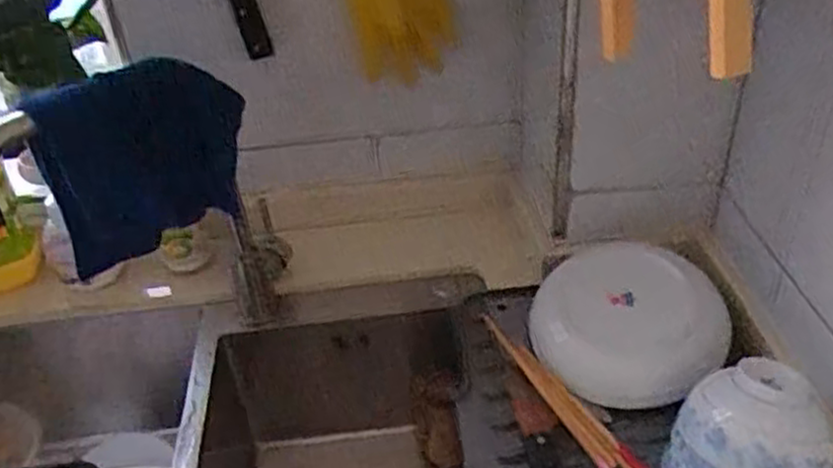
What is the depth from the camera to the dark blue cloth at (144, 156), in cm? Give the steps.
Edge pixels: (42, 178), (245, 102)
Real size across the view ≈ 21.4 cm
Size in pixels = √((245 − 42)² + (178 − 102)²) = 217 px
Focal length ≈ 750 px
Distance = focal length × real size ÷ size in pixels = 750 × 21.4 ÷ 217 = 74.0 cm
